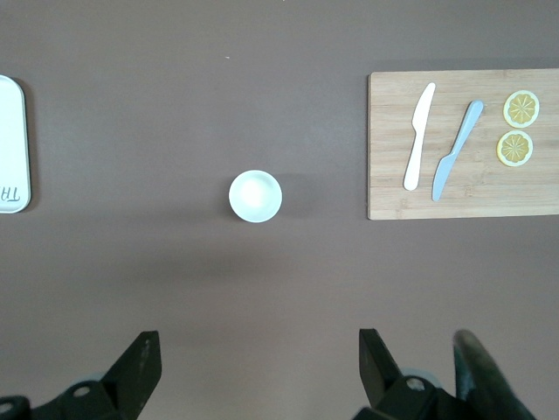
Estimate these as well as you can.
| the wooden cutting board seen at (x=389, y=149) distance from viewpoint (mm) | 551 |
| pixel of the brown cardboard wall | not visible |
